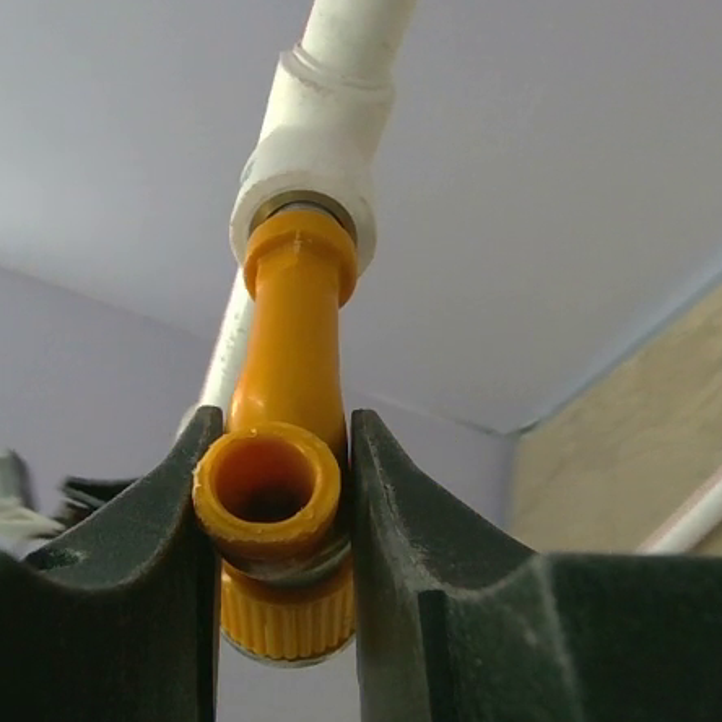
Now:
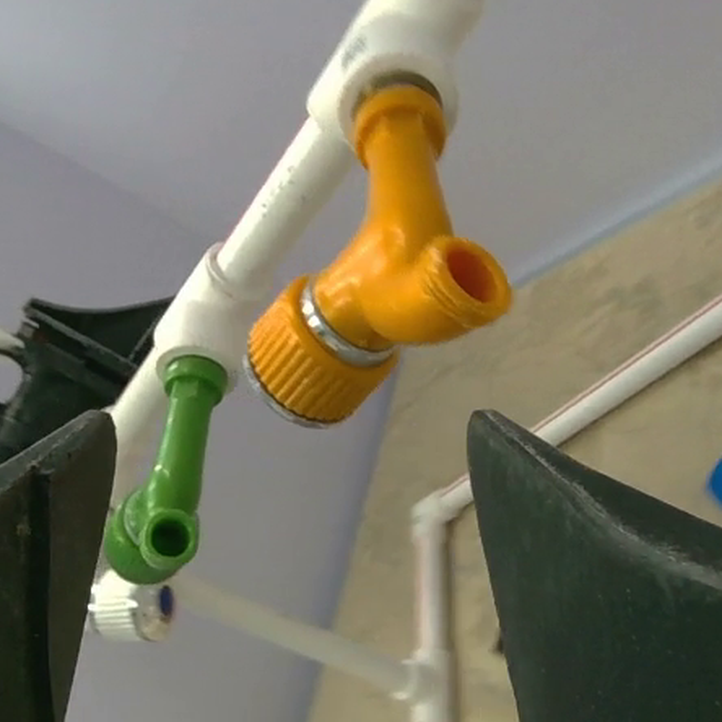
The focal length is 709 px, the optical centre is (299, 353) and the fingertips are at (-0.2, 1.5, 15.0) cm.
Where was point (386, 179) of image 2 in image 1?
[257, 331]
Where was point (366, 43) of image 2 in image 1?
[253, 168]
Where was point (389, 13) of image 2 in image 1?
[279, 129]
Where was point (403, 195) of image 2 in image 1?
[267, 352]
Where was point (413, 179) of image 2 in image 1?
[278, 329]
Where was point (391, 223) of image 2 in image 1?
[252, 393]
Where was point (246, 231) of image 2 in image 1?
[213, 390]
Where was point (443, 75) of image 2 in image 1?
[343, 185]
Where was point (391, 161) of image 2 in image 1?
[262, 308]
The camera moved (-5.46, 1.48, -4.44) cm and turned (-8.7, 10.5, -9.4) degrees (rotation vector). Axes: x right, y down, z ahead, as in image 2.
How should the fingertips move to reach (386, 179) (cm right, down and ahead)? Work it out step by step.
In image 1: (257, 331)
Lens distortion: small
Corrected for the turn = (257, 331) rotated by (8.7, -10.5, 9.4) degrees = (136, 202)
Shift in x = 136 − 386 = -250 px
Pixels from centre = 136 − 299 = -163 px
Depth = (focal length × move right − pixels from centre × move ahead) / shift = (709 × (-5.46) − (-163) × (-4.44)) / (-250) = (-3871.14 − 723.72) / (-250) = -4594.86 / (-250) = 18.4 cm
Right of the camera = (x − centre x) × depth / focal length = (386 − 299) × 18.4 / 709 = 2.3 cm
Down from the camera = (y − centre y) × depth / focal length = (179 − 353) × 18.4 / 709 = -4.5 cm
From the fingertips = (right, down, depth) − fingertips = (2.3, -4.5, 18.4) − (-0.2, 1.5, 15.0) = (2.5, -6.0, 3.4) cm
Is that point where the fingertips would close? no
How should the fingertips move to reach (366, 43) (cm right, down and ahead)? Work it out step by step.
In image 1: (253, 168)
Lens distortion: small
Corrected for the turn = (253, 168) rotated by (8.7, -10.5, 9.4) degrees = (157, 24)
Shift in x = 157 − 366 = -209 px
Pixels from centre = 157 − 299 = -142 px
Depth = (focal length × move right − pixels from centre × move ahead) / shift = (709 × (-5.46) − (-142) × (-4.44)) / (-209) = (-3871.14 − 630.48) / (-209) = -4501.62 / (-209) = 21.5 cm
Right of the camera = (x − centre x) × depth / focal length = (366 − 299) × 21.5 / 709 = 2.0 cm
Down from the camera = (y − centre y) × depth / focal length = (43 − 353) × 21.5 / 709 = -9.4 cm
From the fingertips = (right, down, depth) − fingertips = (2.0, -9.4, 21.5) − (-0.2, 1.5, 15.0) = (2.2, -10.9, 6.5) cm
Is that point where the fingertips would close? no
